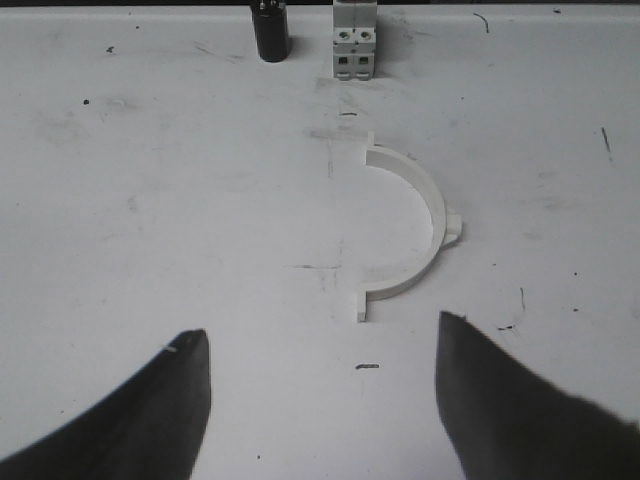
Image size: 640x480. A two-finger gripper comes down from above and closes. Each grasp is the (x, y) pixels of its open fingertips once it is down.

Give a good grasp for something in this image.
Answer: [[416, 226], [473, 230]]

